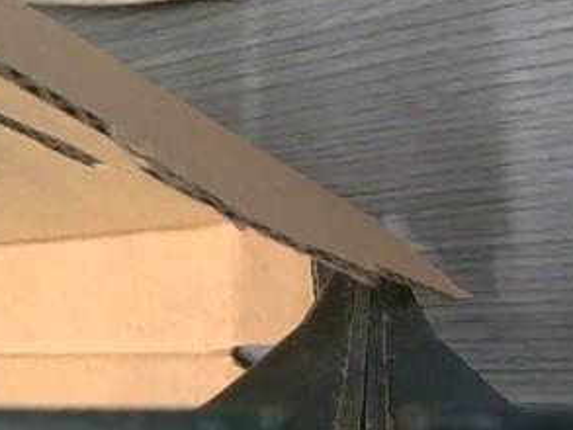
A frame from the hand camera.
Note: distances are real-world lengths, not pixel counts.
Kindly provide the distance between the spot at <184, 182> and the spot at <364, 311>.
3.8 cm

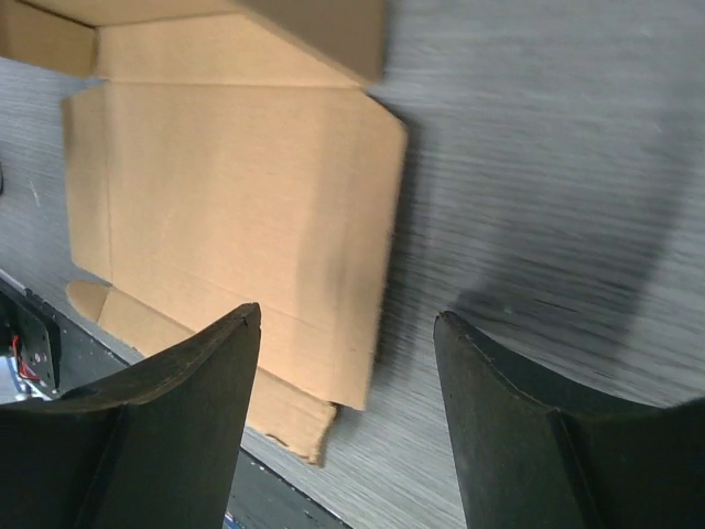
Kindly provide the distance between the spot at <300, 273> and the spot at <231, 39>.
10.8 cm

